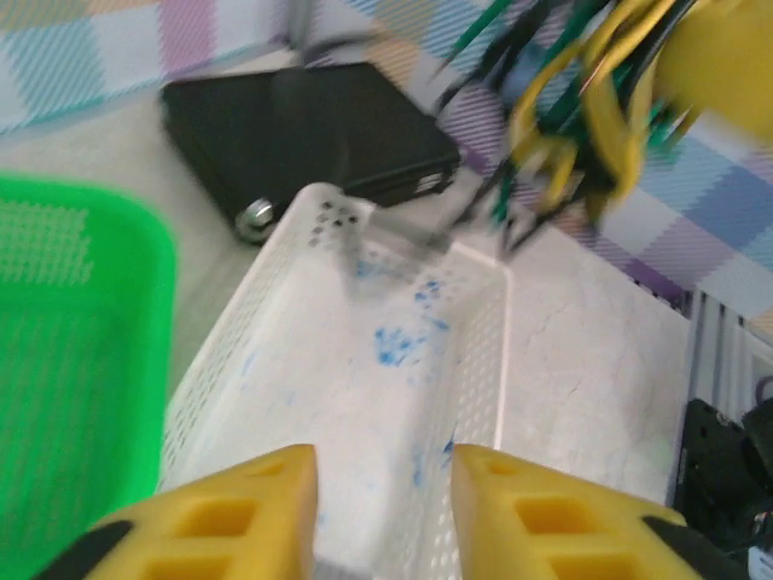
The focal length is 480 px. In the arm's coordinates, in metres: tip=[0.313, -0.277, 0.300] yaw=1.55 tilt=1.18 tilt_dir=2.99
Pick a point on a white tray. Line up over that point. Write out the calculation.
White tray: at (377, 365)
Where the gripper would land: below the image
Error right in the image ~ 0.082 m
Error up in the image ~ 0.199 m
Image right, in the arm's axes = (cos(yaw), sin(yaw)) = (cos(1.55), sin(1.55)) = (0.021, 1.000)
Image up, in the arm's axes = (-sin(yaw), cos(yaw)) = (-1.000, 0.021)
Move = error right * image right + error up * image up = 0.082 * (0.021, 1.000) + 0.199 * (-1.000, 0.021) = (-0.197, 0.086) m
Goal = tip + move = (0.313, -0.277) + (-0.197, 0.086) = (0.116, -0.191) m
Distance to move = sqrt((-0.197)**2 + 0.086**2) = 0.215 m
Lined up already (within 0.02 m)? 0.215 >= 0.02, so no
